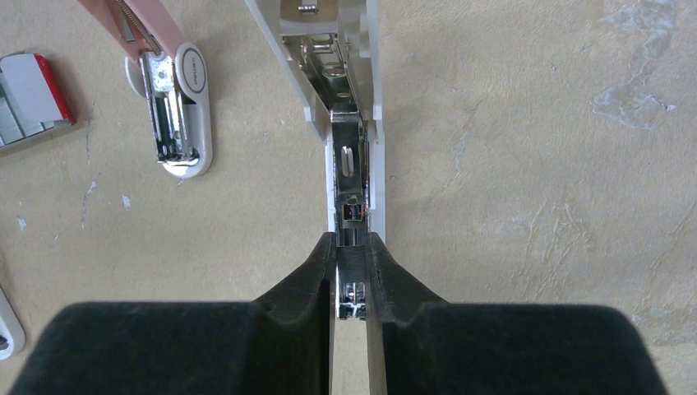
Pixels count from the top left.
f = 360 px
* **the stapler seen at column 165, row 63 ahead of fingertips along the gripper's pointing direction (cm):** 7.2
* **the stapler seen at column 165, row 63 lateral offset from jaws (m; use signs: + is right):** -0.087
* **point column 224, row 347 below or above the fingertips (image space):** below
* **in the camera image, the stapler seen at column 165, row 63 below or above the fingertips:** above
